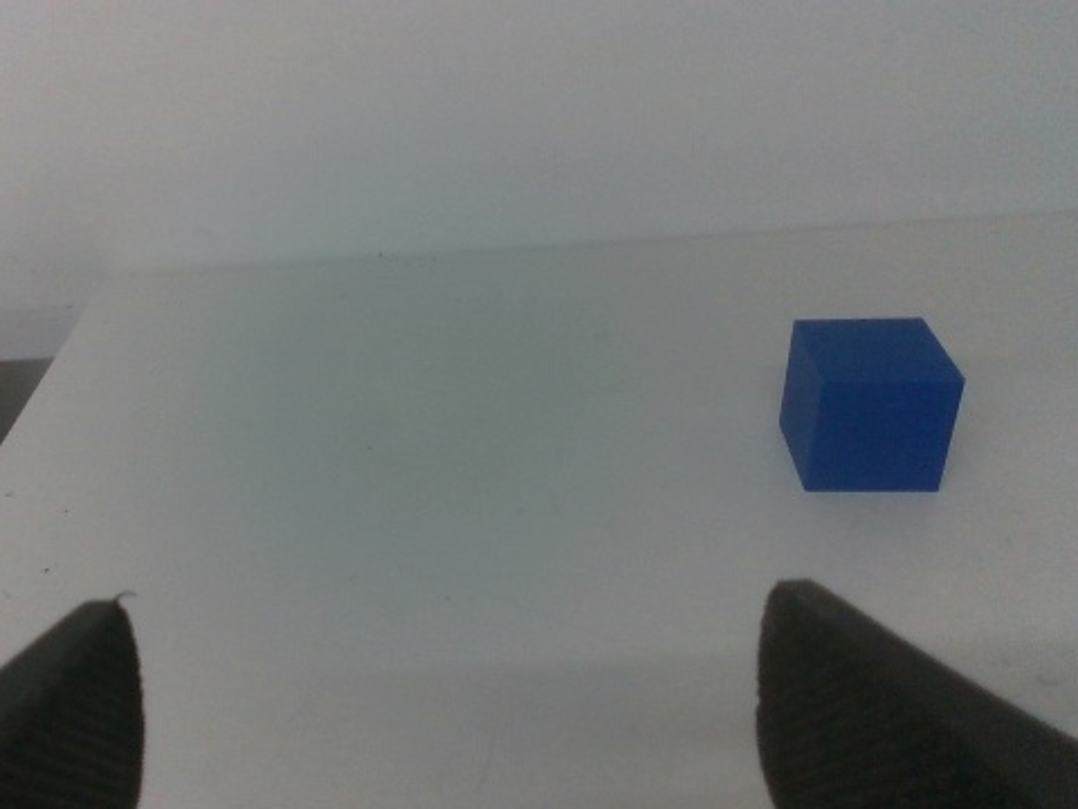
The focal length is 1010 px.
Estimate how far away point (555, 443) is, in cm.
45.1
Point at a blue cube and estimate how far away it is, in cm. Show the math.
Position in the image: (872, 374)
Edge pixels: (782, 405), (957, 405)
Size in pixels = 957 - 782 = 175 px
Real size ~ 6.6 cm
Depth = focal length * real size / size in pixels = 1010 * 6.6 / 175 = 38.1 cm
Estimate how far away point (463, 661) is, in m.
0.348
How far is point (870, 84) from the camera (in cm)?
58.1
